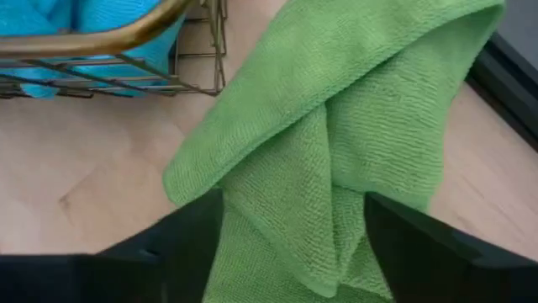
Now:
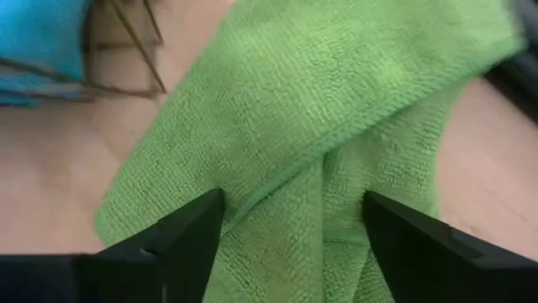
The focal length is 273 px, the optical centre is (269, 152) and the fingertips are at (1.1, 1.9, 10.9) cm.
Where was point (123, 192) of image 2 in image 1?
[183, 155]
